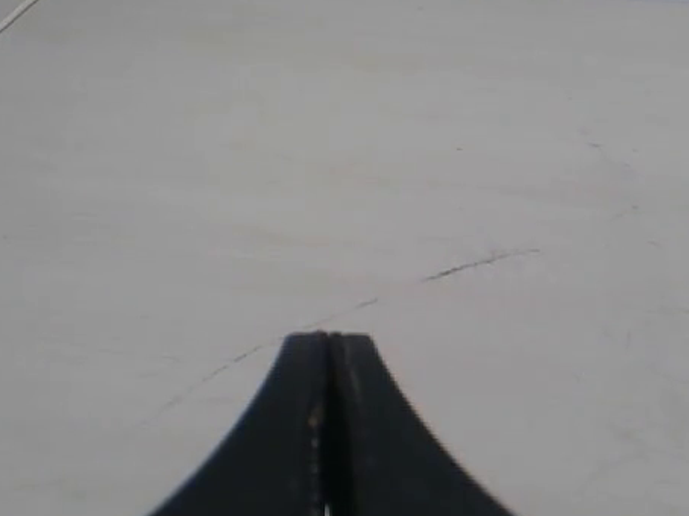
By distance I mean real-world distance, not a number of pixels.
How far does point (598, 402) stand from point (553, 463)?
38 millimetres

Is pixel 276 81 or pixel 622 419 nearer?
pixel 622 419

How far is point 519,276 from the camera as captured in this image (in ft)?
1.232

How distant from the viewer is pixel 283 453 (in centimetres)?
8.3

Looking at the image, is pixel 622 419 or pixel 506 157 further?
pixel 506 157

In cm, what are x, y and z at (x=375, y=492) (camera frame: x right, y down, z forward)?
(0.3, 2.3, 7.6)

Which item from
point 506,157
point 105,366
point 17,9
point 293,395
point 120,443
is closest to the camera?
point 293,395

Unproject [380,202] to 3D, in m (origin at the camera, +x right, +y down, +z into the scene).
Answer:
(0.020, -0.031, 0.418)

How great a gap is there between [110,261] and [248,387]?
10.9 centimetres

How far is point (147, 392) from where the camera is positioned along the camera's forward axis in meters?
0.321

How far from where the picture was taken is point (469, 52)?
55.3 cm

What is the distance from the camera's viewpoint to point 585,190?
42.8 centimetres

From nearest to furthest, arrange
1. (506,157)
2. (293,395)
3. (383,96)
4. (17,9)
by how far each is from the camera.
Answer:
(293,395) → (506,157) → (383,96) → (17,9)

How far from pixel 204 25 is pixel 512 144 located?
0.902 feet

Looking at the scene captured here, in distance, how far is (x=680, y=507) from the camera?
28.7 centimetres

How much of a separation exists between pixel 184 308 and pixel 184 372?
0.038 m

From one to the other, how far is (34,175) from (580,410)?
320 mm

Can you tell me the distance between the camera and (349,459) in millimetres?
84

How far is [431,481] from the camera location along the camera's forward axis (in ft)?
0.258

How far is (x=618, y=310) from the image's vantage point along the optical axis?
0.360 m

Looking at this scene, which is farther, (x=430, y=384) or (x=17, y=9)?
(x=17, y=9)

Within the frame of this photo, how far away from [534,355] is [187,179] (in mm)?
217

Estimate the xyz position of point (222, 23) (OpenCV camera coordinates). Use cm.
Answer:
(-9.9, -18.9, 58.6)
